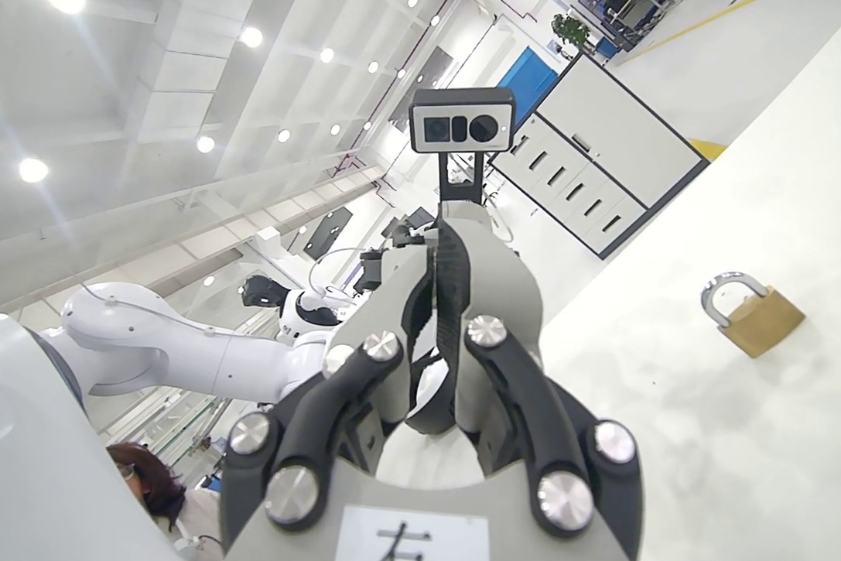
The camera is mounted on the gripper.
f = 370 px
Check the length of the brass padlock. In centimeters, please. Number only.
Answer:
6.1
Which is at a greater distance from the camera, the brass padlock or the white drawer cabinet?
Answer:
white drawer cabinet
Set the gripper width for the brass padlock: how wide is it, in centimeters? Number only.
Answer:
4.3
